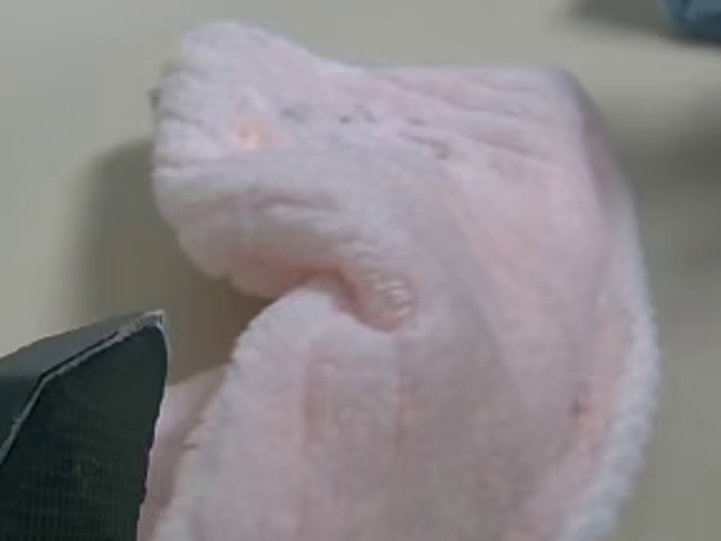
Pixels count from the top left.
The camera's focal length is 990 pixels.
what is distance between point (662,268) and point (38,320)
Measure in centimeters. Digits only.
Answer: 16.1
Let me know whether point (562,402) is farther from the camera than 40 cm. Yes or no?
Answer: no
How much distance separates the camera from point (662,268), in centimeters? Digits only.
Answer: 26.1
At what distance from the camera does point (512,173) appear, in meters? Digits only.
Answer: 0.242
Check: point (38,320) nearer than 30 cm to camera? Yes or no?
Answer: yes
